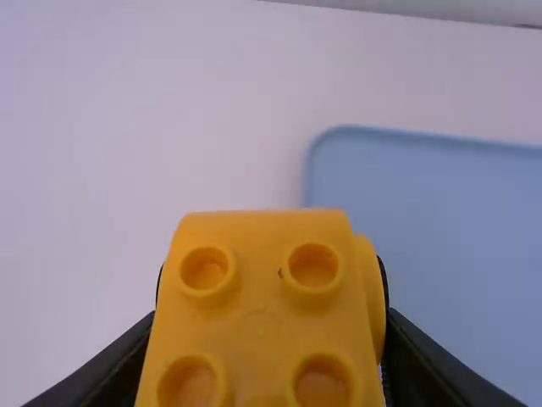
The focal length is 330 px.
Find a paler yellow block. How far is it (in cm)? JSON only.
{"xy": [269, 318], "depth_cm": 6.6}
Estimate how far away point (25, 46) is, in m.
0.270
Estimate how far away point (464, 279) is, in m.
0.210
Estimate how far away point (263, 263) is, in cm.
7.2
